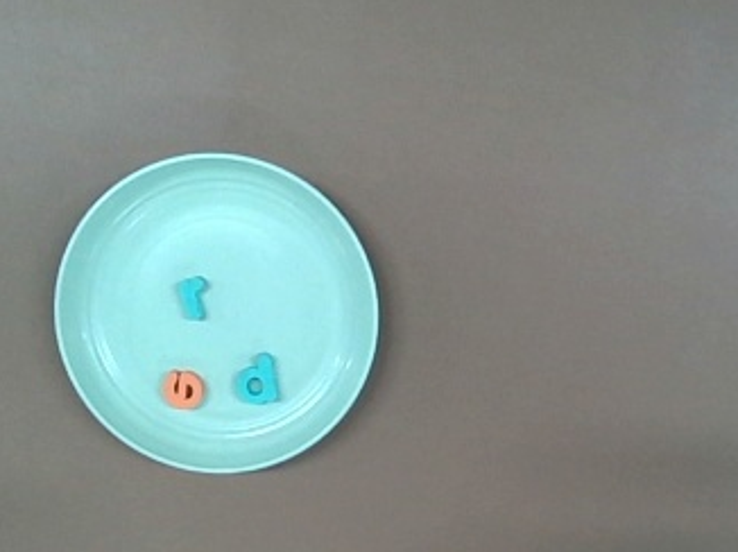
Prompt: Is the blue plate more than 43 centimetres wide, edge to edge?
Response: No

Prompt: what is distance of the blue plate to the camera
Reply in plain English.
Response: The blue plate sits about 55 centimetres away.

